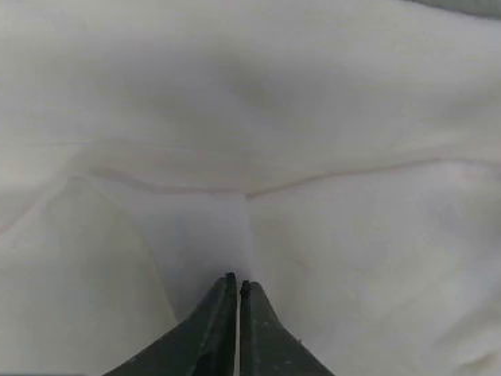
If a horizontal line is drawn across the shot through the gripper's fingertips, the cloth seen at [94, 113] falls above it.
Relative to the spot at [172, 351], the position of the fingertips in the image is higher.
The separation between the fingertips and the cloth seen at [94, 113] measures 6.5 cm.
